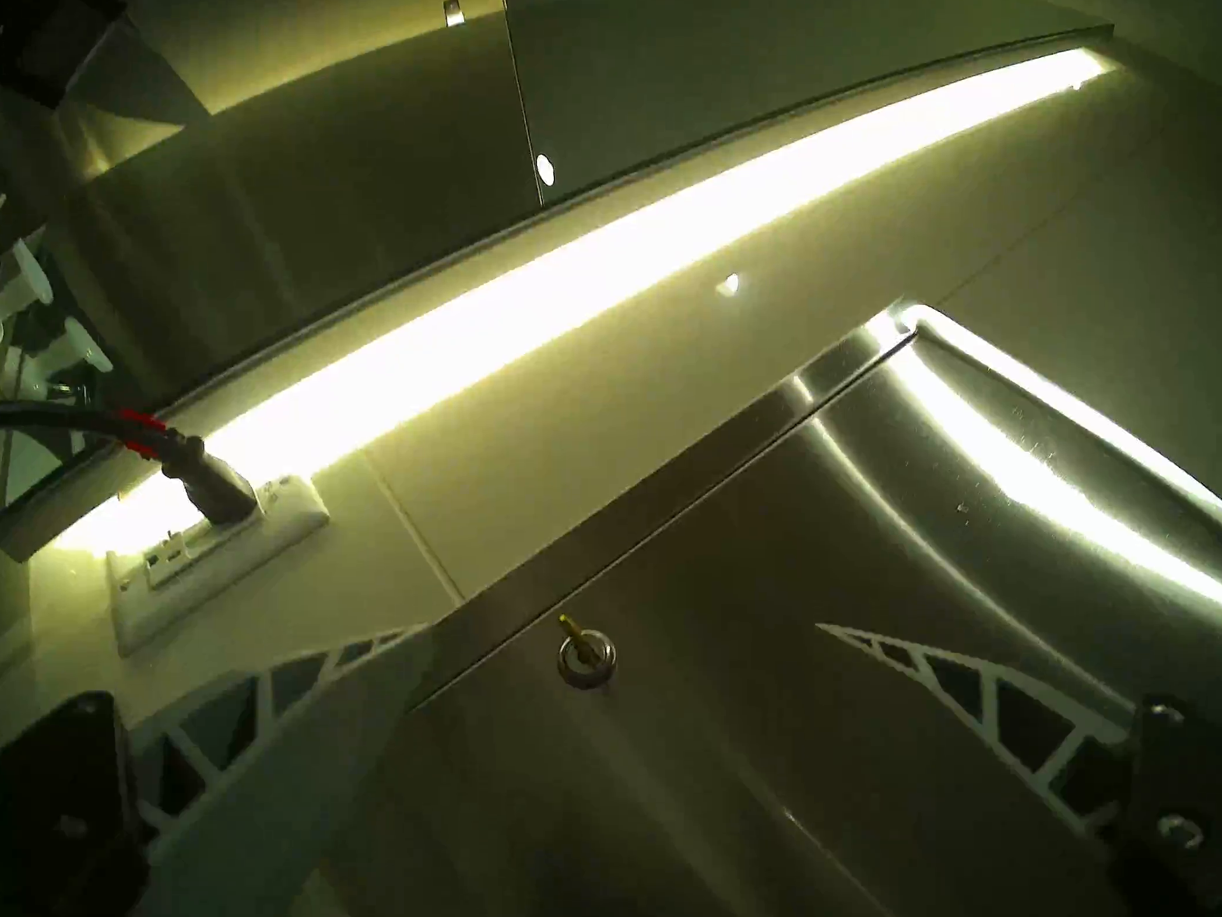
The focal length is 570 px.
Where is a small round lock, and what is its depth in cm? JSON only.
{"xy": [587, 655], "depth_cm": 21.3}
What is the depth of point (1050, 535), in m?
0.235
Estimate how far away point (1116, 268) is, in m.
0.375
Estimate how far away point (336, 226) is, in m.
0.731
